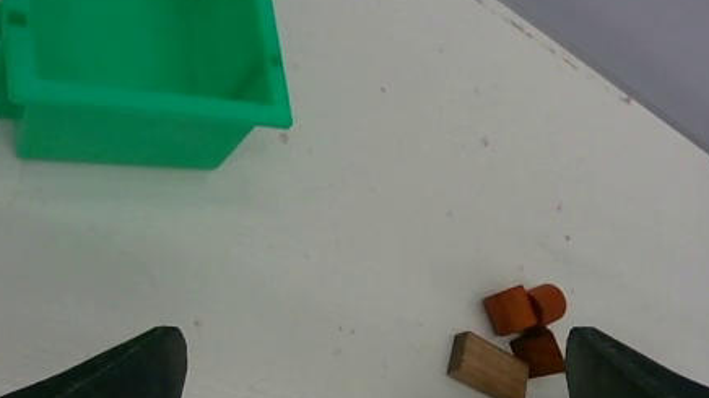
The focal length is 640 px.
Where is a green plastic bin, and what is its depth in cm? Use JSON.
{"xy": [135, 51], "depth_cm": 35.5}
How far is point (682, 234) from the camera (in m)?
0.67
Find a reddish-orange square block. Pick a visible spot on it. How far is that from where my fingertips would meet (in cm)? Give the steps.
Where the fingertips would meet: pixel (368, 371), depth ≈ 14.8 cm
Reddish-orange square block: pixel (540, 350), depth ≈ 44.8 cm
Ahead = object depth − fingertip depth = 44.8 − 14.8 = 30.0 cm
Right of the fingertips ≈ 10.5 cm
Down from the fingertips ≈ 3.5 cm
Distance = √(ahead² + right² + down²) = √(30.0² + 10.5² + 3.5²) = 32.0 cm
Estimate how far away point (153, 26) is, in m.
0.36
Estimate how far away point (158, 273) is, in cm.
32.7
